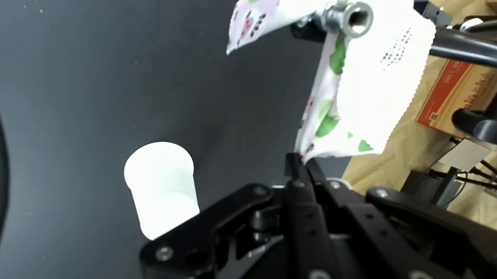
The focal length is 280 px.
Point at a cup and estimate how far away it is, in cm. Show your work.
Pixel: (162, 190)
Edge pixels: (132, 197), (193, 178)
Size in pixels = √((193 - 132)² + (197 - 178)²) = 64 px
Actual size ≈ 7.3 cm
Depth = focal length × actual size / size in pixels = 280 × 7.3 / 64 = 31.9 cm
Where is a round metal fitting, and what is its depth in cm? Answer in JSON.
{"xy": [355, 19], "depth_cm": 12.5}
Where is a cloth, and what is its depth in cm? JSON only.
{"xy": [373, 89], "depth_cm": 14.0}
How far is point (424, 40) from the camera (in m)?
0.13
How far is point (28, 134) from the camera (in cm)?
31.6
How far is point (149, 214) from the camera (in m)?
0.29
